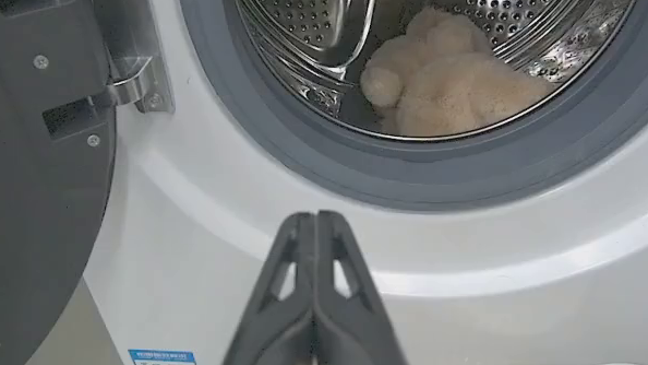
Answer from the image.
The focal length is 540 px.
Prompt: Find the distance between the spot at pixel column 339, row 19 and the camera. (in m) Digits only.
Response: 0.729

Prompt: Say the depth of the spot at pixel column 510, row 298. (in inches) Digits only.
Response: 17.8

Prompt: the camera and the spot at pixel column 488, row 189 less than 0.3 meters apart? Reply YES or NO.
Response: NO

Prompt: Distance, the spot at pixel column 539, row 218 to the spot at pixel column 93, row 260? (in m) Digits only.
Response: 0.380

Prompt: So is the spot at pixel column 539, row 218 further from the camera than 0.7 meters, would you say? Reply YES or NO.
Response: NO

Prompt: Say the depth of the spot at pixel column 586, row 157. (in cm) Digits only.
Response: 38.8

